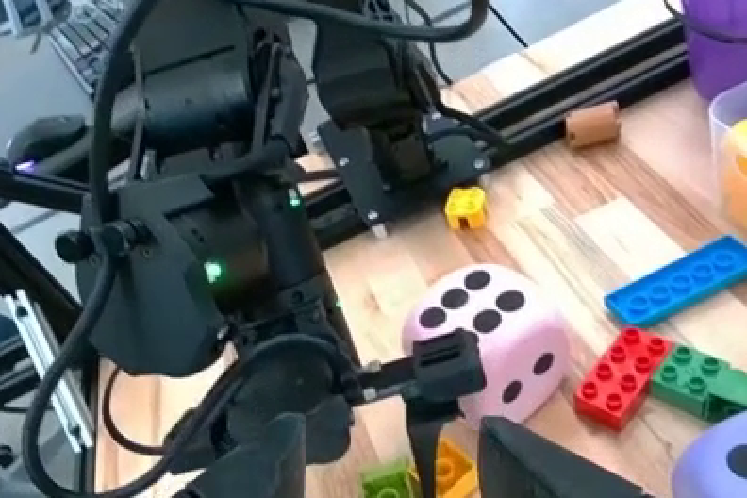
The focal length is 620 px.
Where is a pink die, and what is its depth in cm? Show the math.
Location: (480, 300)
Endpoints: (437, 281), (544, 403)
Size in pixels = sqrt((544 - 437)^2 + (403 - 281)^2) = 162 px
Actual size ≈ 10.3 cm
Distance from the camera = focal length * actual size / size in pixels = 620 * 10.3 / 162 = 39.4 cm
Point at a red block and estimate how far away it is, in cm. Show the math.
Location: (610, 395)
Endpoints: (594, 420), (647, 333)
Size in pixels = sqrt((647 - 594)^2 + (420 - 333)^2) = 102 px
Actual size ≈ 6.7 cm
Distance from the camera = focal length * actual size / size in pixels = 620 * 6.7 / 102 = 40.7 cm
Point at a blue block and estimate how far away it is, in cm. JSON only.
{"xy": [723, 263], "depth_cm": 41.3}
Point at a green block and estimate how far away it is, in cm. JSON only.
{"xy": [387, 493], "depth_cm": 38.6}
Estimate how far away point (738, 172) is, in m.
0.404
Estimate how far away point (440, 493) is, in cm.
37.9
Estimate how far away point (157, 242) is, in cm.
24.7
